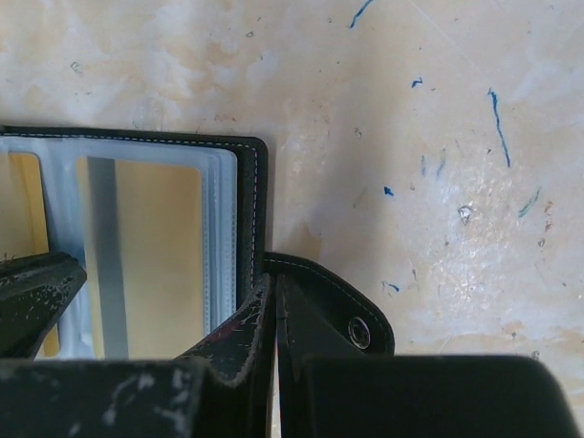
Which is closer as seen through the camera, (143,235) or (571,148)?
(571,148)

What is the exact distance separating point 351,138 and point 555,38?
0.065 metres

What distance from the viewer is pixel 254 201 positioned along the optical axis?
0.477 feet

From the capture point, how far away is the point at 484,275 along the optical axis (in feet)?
0.458

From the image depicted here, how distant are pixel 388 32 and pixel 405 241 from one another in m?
0.068

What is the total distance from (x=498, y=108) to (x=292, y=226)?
0.077 metres

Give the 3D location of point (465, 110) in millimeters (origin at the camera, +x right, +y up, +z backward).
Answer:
(54, 34, -130)

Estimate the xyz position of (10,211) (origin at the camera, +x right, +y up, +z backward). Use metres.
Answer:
(-0.109, 0.003, -0.158)

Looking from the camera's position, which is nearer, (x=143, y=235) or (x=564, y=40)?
(x=564, y=40)

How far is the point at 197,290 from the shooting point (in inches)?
6.01

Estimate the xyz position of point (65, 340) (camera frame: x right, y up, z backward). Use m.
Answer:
(-0.099, -0.053, -0.177)

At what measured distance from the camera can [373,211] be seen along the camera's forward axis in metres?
0.143

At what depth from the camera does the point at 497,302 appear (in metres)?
0.141

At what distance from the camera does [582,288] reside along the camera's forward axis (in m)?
0.134

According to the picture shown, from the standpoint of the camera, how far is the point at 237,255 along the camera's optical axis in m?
0.147

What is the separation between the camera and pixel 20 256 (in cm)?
16.3

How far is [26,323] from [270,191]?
0.097 meters

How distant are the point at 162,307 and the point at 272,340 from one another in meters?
0.082

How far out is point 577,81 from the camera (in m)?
0.122
